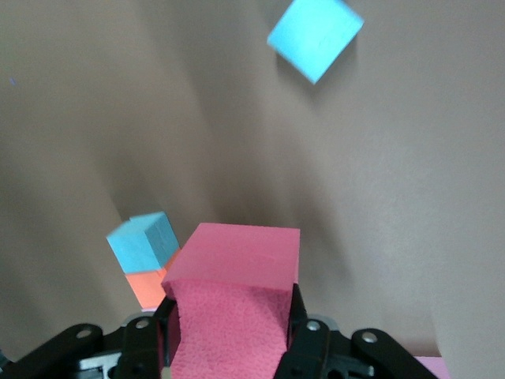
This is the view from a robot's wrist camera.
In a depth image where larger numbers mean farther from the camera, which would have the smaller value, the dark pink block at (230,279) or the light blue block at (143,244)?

the dark pink block

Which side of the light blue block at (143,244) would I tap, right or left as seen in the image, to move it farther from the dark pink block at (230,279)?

right

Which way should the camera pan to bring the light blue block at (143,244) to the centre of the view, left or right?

left

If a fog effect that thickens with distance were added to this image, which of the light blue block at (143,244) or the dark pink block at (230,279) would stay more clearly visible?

the dark pink block

